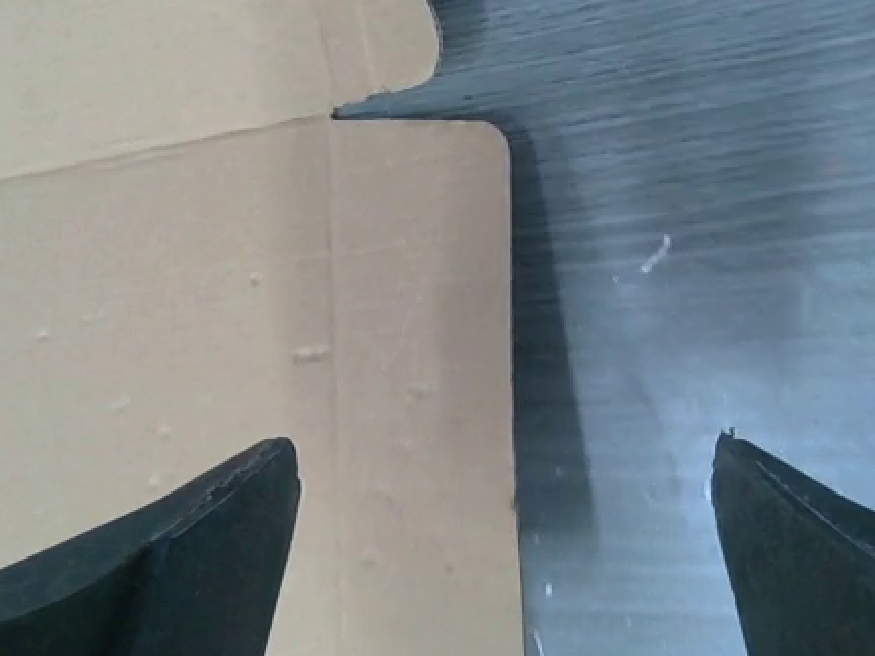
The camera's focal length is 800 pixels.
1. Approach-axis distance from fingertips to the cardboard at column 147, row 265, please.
10.2 centimeters
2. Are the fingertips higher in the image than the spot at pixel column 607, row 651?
yes
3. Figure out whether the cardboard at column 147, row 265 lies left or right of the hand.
left
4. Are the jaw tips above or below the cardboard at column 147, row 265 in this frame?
below
